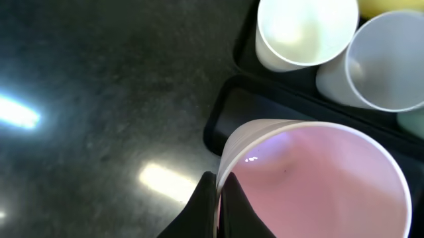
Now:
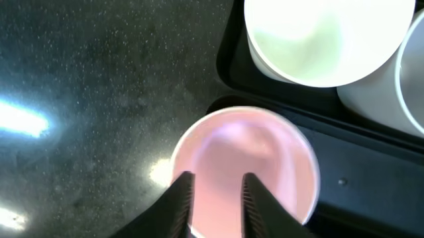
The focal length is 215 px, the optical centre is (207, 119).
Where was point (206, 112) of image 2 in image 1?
[218, 92]
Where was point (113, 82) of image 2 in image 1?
[147, 63]
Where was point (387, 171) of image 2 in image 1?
hidden
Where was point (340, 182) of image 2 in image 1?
hidden
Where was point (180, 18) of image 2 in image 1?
[205, 20]
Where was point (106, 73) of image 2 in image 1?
[143, 56]
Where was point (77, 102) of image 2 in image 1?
[115, 76]
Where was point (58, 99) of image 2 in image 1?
[100, 73]
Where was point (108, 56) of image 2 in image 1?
[146, 43]
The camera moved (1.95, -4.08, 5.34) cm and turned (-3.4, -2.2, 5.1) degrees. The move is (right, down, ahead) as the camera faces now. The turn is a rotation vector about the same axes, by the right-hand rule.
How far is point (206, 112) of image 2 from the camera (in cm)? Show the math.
Same point in image 1: (218, 92)
Lens distortion: small
Corrected for the turn = (218, 92) rotated by (3.4, 2.2, -5.1) degrees = (223, 78)
Parallax in y = 78 − 112 = -34 px
Pixels from centre = 78 − 119 = -41 px
Depth = (focal length × move down − pixels from centre × move ahead) ÷ parallax = (215 × (-4.08) − (-41) × 5.34) ÷ (-34) = (-877.2 − (-218.94)) ÷ (-34) = -658.26 ÷ (-34) = 19.4 cm
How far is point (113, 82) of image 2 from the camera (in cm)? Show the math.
Same point in image 1: (147, 63)
Lens distortion: small
Corrected for the turn = (147, 63) rotated by (3.4, 2.2, -5.1) degrees = (150, 55)
Parallax in x = 150 − 113 = 37 px
Pixels from centre = 150 − 207 = -57 px
Depth = (focal length × move right − pixels from centre × move ahead) ÷ parallax = (215 × 1.95 − (-57) × 5.34) ÷ 37 = (419.25 − (-304.38)) ÷ 37 = 723.63 ÷ 37 = 19.6 cm
